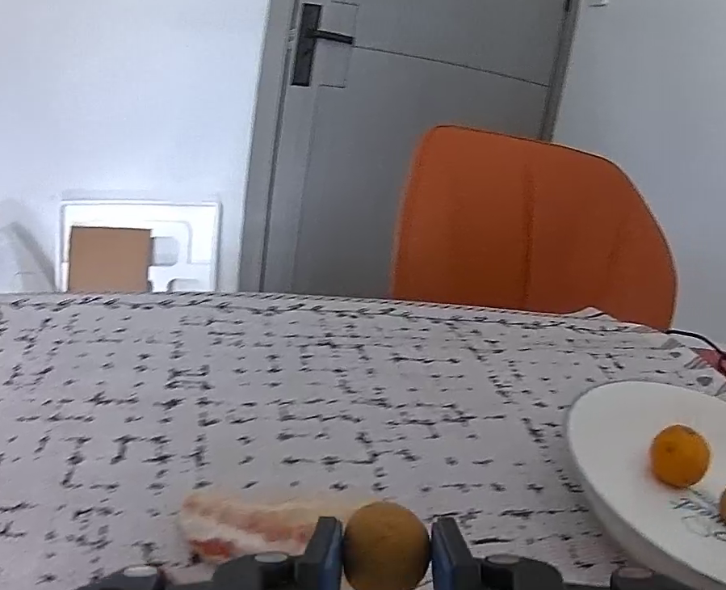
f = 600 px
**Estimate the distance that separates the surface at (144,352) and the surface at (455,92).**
1.46 meters.

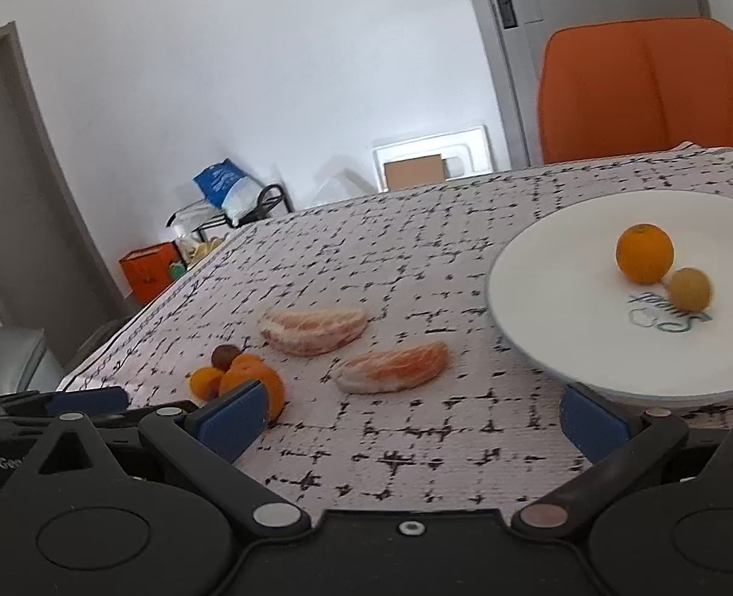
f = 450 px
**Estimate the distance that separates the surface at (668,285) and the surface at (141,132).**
2.44 meters.

